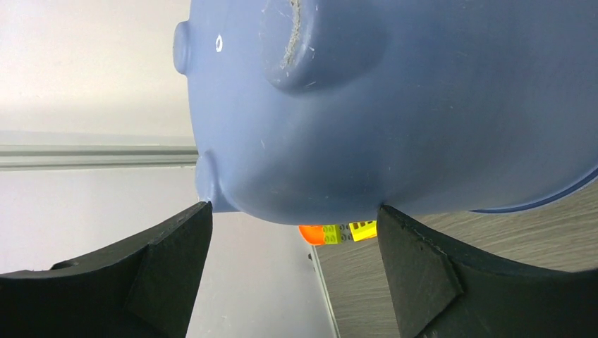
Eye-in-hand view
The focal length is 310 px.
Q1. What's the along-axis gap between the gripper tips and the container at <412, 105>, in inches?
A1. 0.4 inches.

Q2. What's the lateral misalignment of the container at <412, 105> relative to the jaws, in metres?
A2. Right by 0.046 metres.

